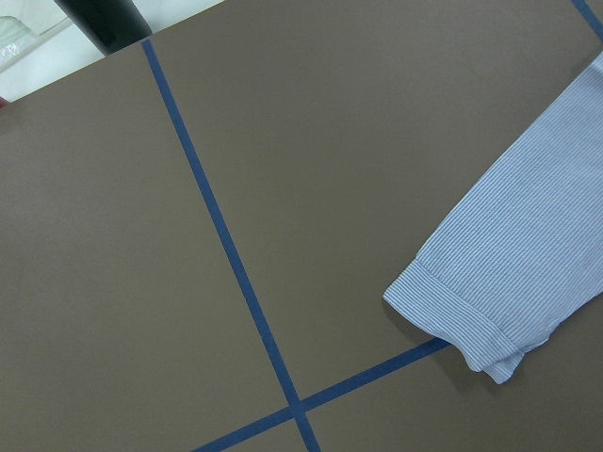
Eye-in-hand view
Question: Which sits further from the lens, the surface at (83, 128) or the surface at (537, 357)?
Answer: surface at (83, 128)

Question: depth from camera for the surface at (289, 419)
In metres, please. A rough figure will do.
Answer: 0.37

Question: the depth at the surface at (302, 274) (metres)? A rough figure will do.
Answer: 0.39

Question: Let me know the depth of the surface at (493, 54). In metres, please. A rough figure will do.
Answer: 0.42

